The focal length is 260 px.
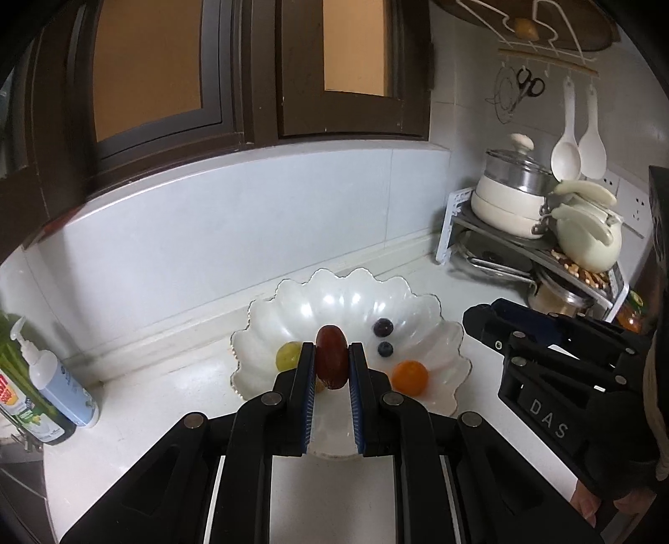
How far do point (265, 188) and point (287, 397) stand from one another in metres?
0.292

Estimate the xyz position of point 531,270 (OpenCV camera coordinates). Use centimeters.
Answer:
(41.0, -2.8, 40.8)

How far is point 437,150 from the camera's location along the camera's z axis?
1.451 feet

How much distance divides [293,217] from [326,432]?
28.6 centimetres

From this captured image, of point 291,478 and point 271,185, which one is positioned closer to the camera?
point 291,478

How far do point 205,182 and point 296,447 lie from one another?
297mm

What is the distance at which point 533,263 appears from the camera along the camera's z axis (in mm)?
407

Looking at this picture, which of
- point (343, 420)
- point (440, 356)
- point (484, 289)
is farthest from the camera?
point (484, 289)

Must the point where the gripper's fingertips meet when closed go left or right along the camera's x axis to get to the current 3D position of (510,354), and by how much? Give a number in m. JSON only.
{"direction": "right", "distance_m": 0.082}

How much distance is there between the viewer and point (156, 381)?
0.297 metres

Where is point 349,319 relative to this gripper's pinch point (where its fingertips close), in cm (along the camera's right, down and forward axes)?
(2.8, 1.9, 25.9)

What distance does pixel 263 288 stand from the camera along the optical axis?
0.393 meters

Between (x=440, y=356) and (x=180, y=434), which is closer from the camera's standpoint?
(x=180, y=434)

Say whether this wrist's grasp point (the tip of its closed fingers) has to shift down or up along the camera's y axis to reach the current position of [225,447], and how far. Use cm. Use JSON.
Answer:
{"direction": "down", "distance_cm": 1.7}

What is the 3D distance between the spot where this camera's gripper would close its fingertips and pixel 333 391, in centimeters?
19.4

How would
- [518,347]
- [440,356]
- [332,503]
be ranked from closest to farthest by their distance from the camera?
1. [518,347]
2. [332,503]
3. [440,356]

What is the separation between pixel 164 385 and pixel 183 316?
0.355 feet

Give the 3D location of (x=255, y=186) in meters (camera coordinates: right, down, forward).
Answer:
(-0.098, -0.126, 0.303)

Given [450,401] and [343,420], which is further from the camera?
[343,420]

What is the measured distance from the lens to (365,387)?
86 millimetres

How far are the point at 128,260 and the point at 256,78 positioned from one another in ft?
1.000

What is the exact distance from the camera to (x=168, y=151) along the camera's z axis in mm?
307

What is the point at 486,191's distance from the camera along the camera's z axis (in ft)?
1.290

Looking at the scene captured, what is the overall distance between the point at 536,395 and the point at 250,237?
0.347 metres

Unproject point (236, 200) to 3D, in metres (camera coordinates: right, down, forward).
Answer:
(-0.121, -0.107, 0.300)

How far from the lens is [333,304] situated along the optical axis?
0.392 m

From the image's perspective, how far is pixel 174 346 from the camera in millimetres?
333
